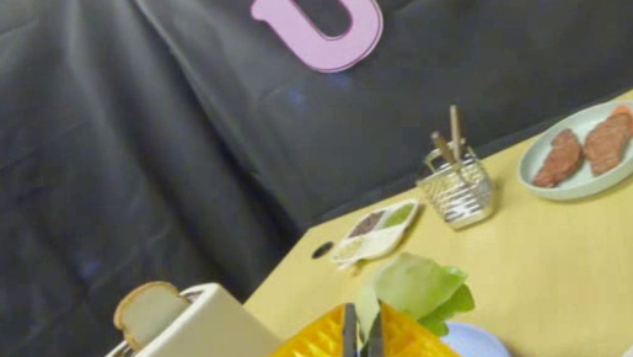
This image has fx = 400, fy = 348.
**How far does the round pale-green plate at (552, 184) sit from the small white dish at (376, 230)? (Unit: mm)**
The segment joining the small white dish at (376, 230) and the round pale-green plate at (552, 184) has a length of 330 mm.

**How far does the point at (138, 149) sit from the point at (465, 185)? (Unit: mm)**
The segment joining the point at (465, 185) and the point at (138, 149) has a length of 843 mm.

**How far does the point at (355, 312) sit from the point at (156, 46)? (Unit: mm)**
The segment joining the point at (156, 46) and the point at (355, 312) has a length of 1241 mm.

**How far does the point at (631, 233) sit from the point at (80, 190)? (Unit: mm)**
The segment joining the point at (80, 190) and the point at (631, 233) has a length of 1064 mm.

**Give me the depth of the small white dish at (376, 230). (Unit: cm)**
The camera is separated from the small white dish at (376, 230) by 70.5 cm.

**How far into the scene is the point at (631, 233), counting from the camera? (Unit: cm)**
Seen from the camera, the point at (631, 233) lies at a depth of 30.4 cm.

